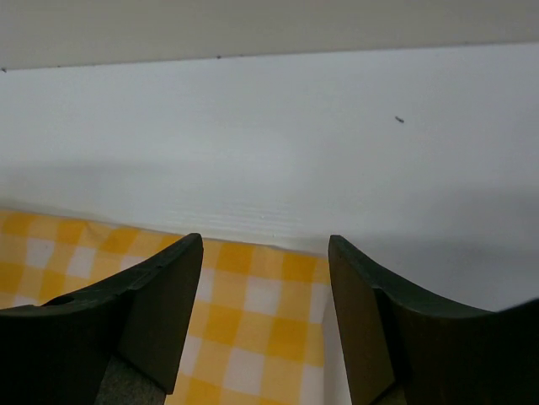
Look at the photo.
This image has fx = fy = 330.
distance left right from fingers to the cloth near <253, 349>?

1.0 centimetres left

